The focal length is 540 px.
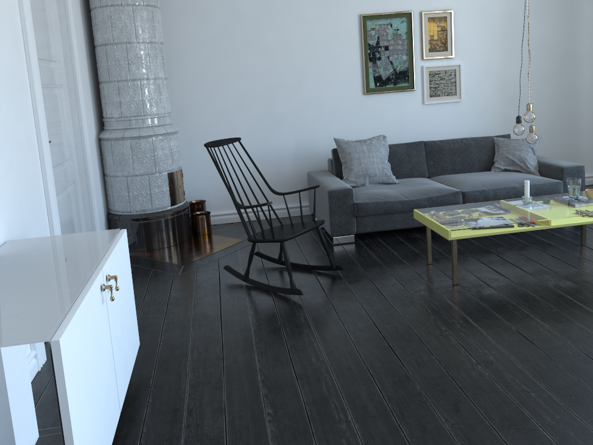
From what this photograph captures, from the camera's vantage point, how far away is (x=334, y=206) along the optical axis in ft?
14.8

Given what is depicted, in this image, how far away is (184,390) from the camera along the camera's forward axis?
2.62m

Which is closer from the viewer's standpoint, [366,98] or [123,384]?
[123,384]

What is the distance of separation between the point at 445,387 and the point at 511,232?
140 cm

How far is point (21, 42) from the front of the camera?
9.66 feet

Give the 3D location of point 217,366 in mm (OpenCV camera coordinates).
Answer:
(-398, 722, 2807)

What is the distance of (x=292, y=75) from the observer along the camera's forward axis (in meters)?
5.32

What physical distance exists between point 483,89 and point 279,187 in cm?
244

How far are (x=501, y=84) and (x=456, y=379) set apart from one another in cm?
412

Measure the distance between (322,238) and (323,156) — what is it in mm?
1861

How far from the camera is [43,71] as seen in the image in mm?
3475

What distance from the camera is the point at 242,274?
3905 mm

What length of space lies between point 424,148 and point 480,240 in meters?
1.27

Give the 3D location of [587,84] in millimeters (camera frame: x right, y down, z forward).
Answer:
(3247, -1528, 5846)

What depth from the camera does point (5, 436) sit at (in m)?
1.58

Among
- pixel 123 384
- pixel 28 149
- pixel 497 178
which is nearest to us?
pixel 123 384

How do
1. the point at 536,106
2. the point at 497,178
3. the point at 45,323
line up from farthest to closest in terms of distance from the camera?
the point at 45,323 → the point at 536,106 → the point at 497,178

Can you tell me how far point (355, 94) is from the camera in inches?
215

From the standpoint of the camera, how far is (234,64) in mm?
5207

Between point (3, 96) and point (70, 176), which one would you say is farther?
point (70, 176)

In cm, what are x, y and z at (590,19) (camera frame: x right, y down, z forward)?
(322, -222, 566)

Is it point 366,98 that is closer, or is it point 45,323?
point 366,98

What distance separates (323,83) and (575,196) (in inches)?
102
